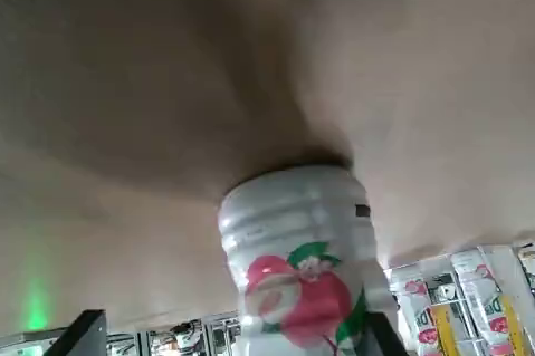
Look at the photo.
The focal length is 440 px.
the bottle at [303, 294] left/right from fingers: right by 0.024 m
